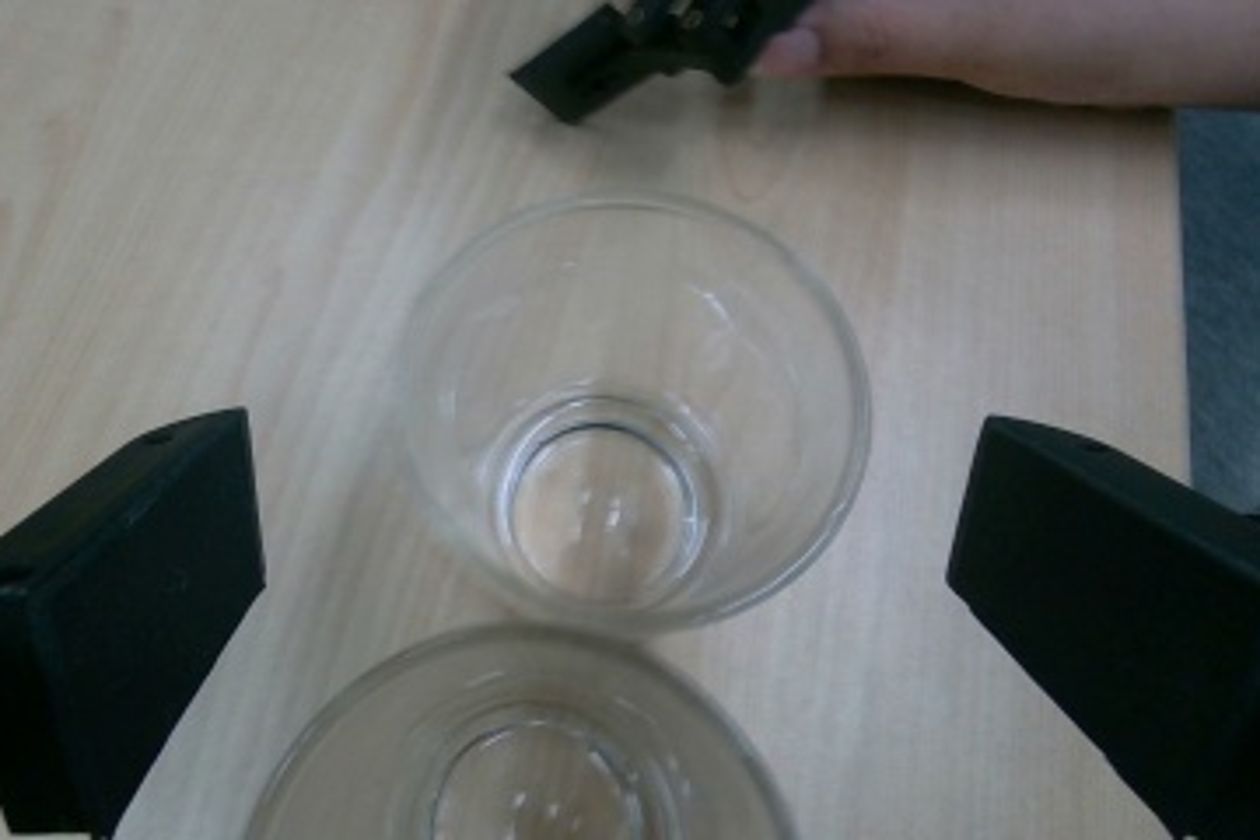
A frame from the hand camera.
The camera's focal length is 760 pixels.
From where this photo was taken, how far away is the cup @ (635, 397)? approx. 206 mm
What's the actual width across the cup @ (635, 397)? approx. 126 mm
